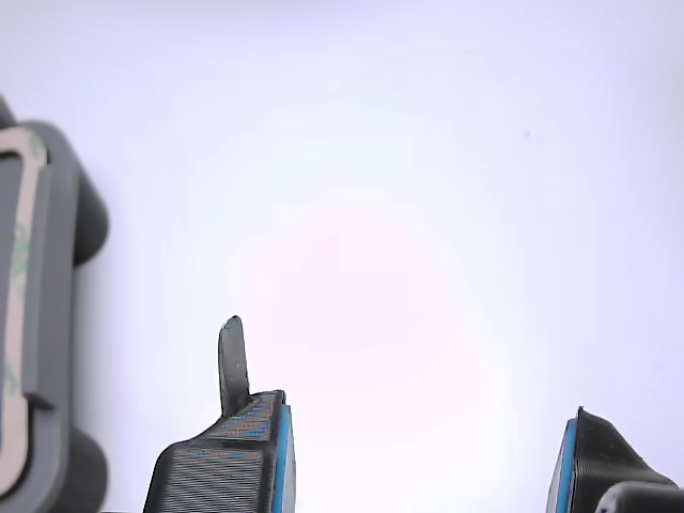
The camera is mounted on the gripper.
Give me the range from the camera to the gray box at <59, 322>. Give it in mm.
242 mm
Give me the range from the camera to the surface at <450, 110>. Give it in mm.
343 mm
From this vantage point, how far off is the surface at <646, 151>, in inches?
13.1 in
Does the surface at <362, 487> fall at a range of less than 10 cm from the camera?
nope
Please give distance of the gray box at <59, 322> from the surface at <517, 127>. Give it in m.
0.224 m
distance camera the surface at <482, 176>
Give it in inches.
12.9 in
